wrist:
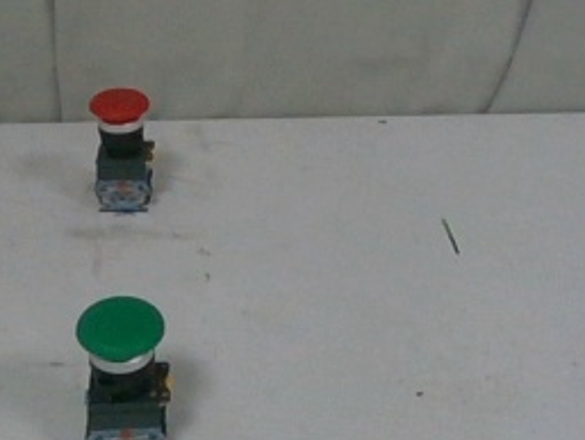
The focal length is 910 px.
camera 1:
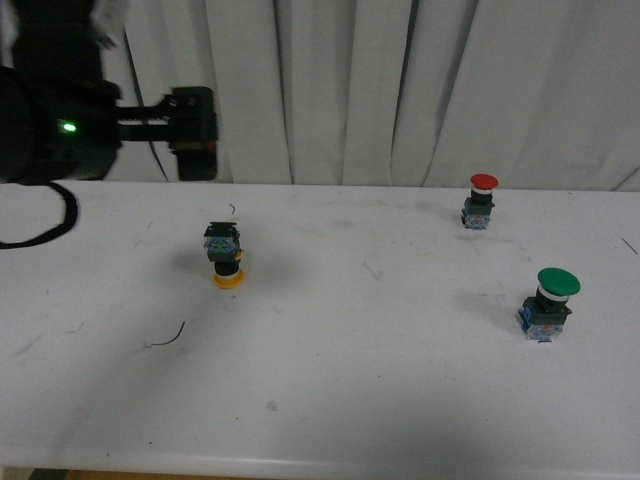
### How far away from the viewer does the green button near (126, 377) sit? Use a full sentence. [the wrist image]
Looking through the camera, the green button near (126, 377) is about 390 mm away.

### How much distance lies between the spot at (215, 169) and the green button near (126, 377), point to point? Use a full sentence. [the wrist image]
The estimated distance from the green button near (126, 377) to the spot at (215, 169) is 278 mm.

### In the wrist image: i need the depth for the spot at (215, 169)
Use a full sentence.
The spot at (215, 169) appears at a camera distance of 647 mm.

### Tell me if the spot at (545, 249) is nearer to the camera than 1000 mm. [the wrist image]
yes

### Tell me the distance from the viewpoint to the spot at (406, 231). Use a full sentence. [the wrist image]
Seen from the camera, the spot at (406, 231) lies at a depth of 595 mm.

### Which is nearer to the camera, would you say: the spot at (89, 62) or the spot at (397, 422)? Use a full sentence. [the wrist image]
Weighing the spot at (89, 62) against the spot at (397, 422) for camera distance, the nearer is the spot at (397, 422).

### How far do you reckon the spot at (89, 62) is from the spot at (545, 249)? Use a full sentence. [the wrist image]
As the crow flies, the spot at (89, 62) to the spot at (545, 249) is 342 mm.

